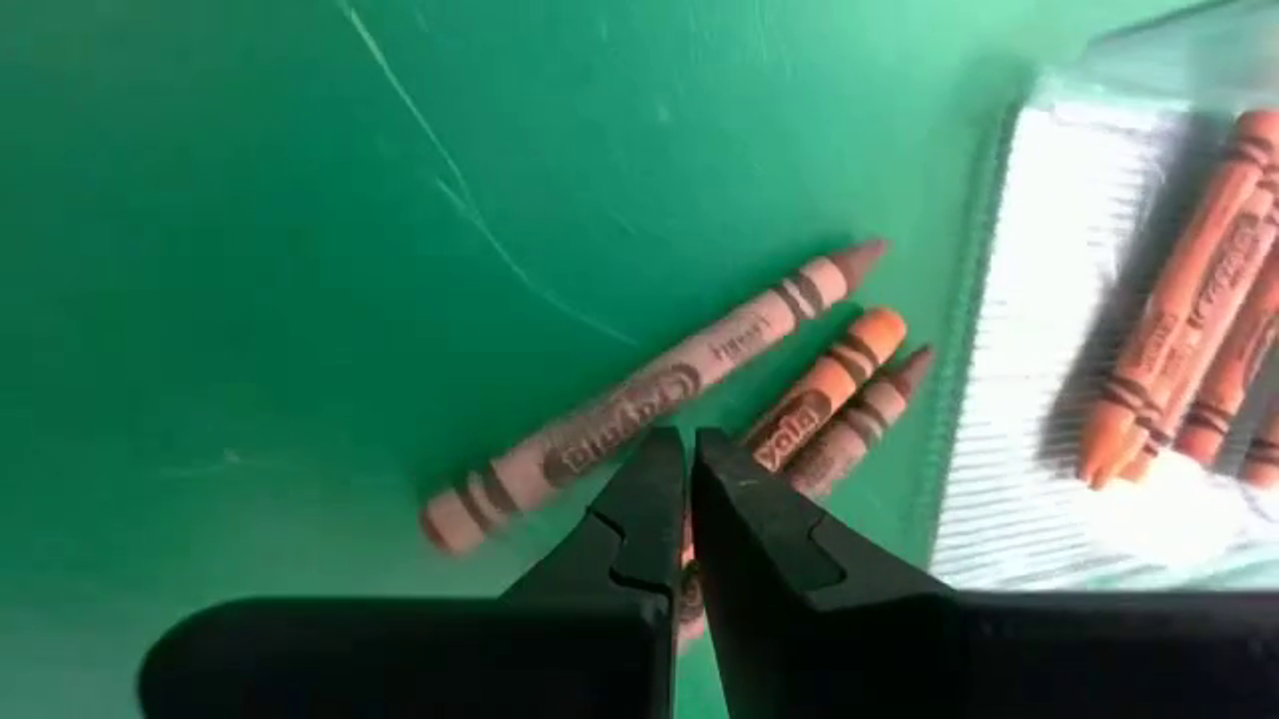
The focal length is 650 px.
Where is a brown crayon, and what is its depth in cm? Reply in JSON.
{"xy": [504, 490], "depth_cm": 10.0}
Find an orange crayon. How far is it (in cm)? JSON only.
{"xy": [1250, 338], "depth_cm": 16.0}
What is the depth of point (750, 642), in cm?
7.5
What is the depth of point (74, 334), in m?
0.079
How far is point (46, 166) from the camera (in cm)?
7.5
